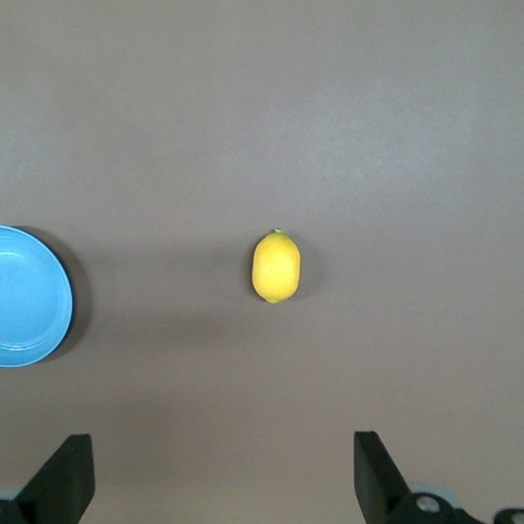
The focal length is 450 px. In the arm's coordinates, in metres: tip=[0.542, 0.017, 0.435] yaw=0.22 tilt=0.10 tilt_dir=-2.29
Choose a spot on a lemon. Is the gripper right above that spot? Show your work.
Lemon: at (275, 272)
Where the gripper would land: (265, 273)
Gap right in the picture ≈ 0.013 m
Gap up in the picture ≈ 0.001 m
Picture right, in the arm's axes = (cos(yaw), sin(yaw)) = (cos(0.22), sin(0.22)) = (0.976, 0.218)
Picture up, in the arm's axes = (-sin(yaw), cos(yaw)) = (-0.218, 0.976)
Move = gap right × picture right + gap up × picture up = 0.013 × (0.976, 0.218) + 0.001 × (-0.218, 0.976) = (0.012, 0.004) m
New position = tip + move = (0.542, 0.017) + (0.012, 0.004) = (0.554, 0.021) m
Length of the move = √(0.012² + 0.004²) = 0.013 m
Lined up (within 0.02 m)? 0.013 < 0.02, so yes
